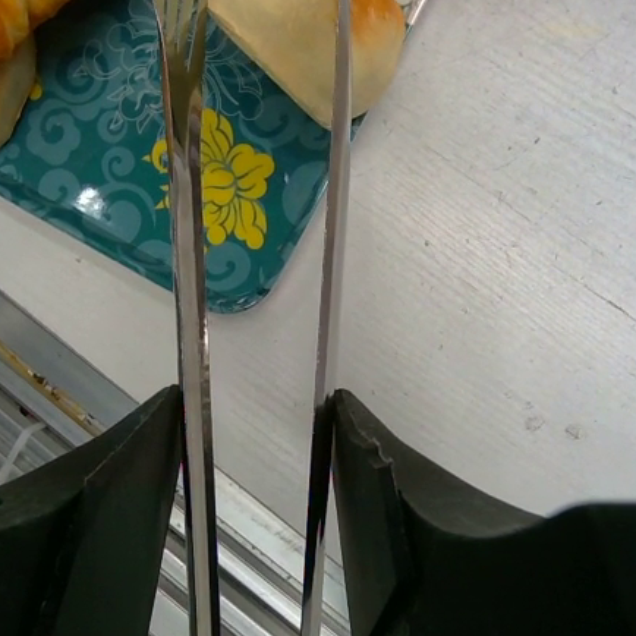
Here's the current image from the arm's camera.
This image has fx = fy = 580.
Whether the tray at (82, 163) is to the gripper's right.
no
whats the distance to the sugared bun at (277, 19) from the gripper fingers
12.8 centimetres
What is the depth gap between the gripper fingertips and the tray at (82, 163), along the approach direction only?
15.0 centimetres
